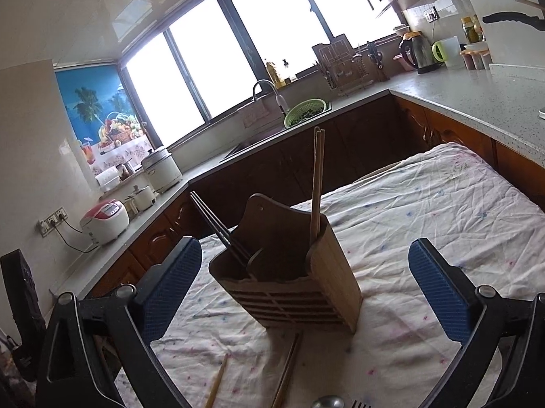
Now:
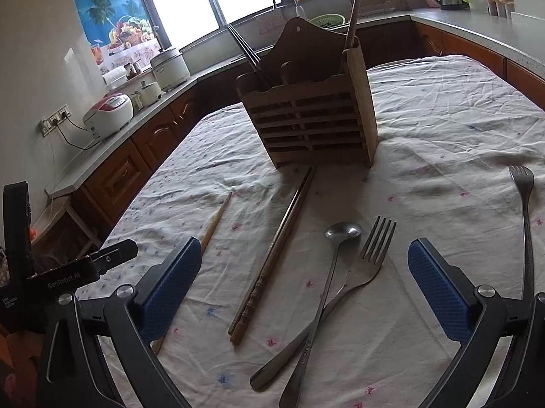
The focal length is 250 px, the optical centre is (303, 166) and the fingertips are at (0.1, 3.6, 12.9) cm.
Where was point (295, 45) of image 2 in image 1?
[262, 222]
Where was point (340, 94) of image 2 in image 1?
[310, 292]
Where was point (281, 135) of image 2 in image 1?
[262, 311]
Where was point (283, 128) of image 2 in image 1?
[263, 307]
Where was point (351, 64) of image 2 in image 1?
[316, 264]
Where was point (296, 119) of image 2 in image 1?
[274, 304]
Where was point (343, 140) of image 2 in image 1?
[322, 319]
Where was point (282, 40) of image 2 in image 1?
[247, 217]
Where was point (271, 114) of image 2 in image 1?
[248, 297]
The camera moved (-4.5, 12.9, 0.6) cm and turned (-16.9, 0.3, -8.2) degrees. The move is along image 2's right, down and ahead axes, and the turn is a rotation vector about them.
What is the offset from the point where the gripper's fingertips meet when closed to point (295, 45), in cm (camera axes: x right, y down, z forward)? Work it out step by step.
In image 1: (262, 222)
Lens distortion: too large to triangulate
Depth by eye ≈ 29.2 cm
Right of the camera ≈ -1.0 cm
Down from the camera ≈ -15.6 cm
From the fingertips = (right, down, depth) − fingertips = (-1.0, -15.6, 29.2) − (0.1, 3.6, 12.9) = (-1.1, -19.2, 16.3) cm
Between the fingers? no
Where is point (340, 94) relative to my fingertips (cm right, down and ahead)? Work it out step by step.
In image 1: (310, 292)
Lens distortion: too large to triangulate
Depth by eye ≈ 24.8 cm
Right of the camera ≈ 3.8 cm
Down from the camera ≈ -7.4 cm
From the fingertips = (right, down, depth) − fingertips = (3.8, -7.4, 24.8) − (0.1, 3.6, 12.9) = (3.7, -11.0, 11.9) cm
Between the fingers? no
